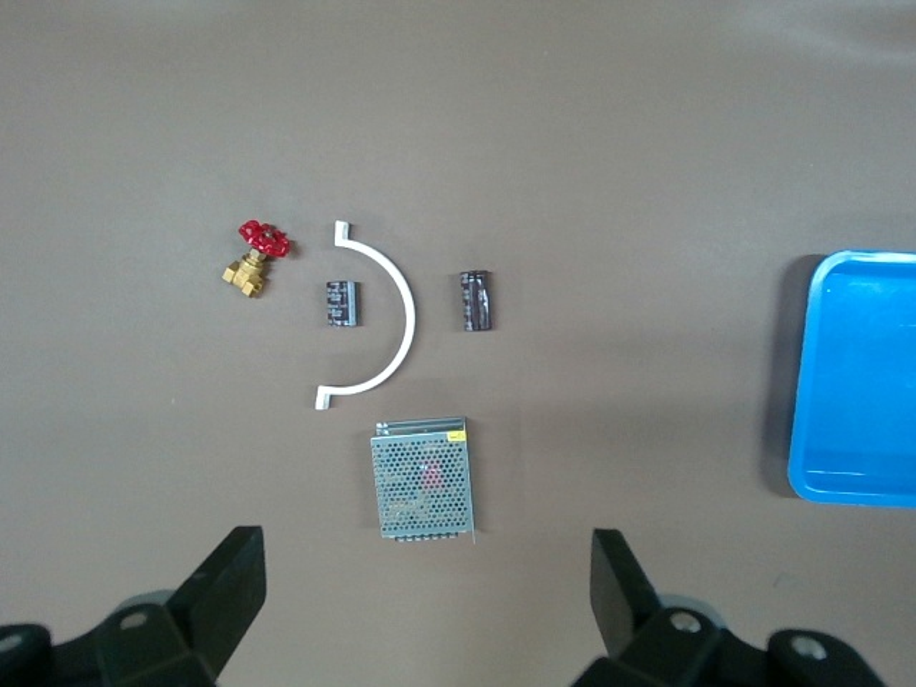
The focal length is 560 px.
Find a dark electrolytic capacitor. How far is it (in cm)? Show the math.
Position in the image: (475, 282)
Edges: (474, 270), (478, 329)
Apparent size = √((478 - 474)² + (329 - 270)²) = 59 px
Physical size ≈ 6.0 cm
Depth = focal length · physical size / apparent size = 560 · 6.0 / 59 = 56.9 cm
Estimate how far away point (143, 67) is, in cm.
57.2
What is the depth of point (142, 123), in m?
0.578
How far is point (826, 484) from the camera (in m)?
0.594
